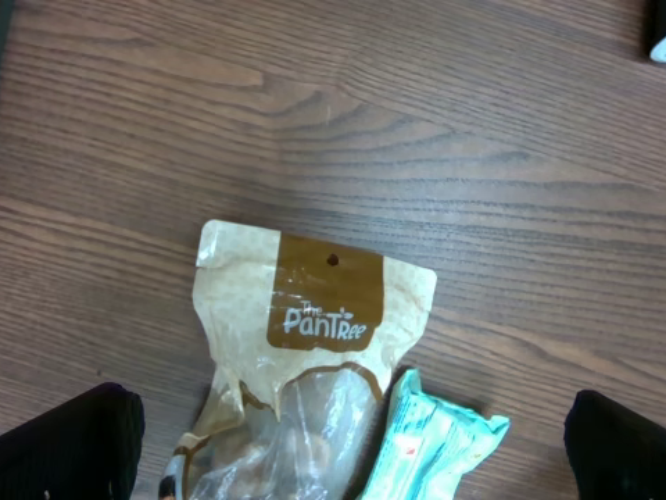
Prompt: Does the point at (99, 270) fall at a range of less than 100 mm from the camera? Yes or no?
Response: no

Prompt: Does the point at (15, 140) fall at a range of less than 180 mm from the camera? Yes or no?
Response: no

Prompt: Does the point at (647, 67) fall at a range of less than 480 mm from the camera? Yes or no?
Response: yes

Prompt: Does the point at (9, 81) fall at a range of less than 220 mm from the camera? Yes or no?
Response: no

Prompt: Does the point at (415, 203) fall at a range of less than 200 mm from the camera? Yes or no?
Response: no

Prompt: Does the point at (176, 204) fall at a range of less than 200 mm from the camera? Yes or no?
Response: no

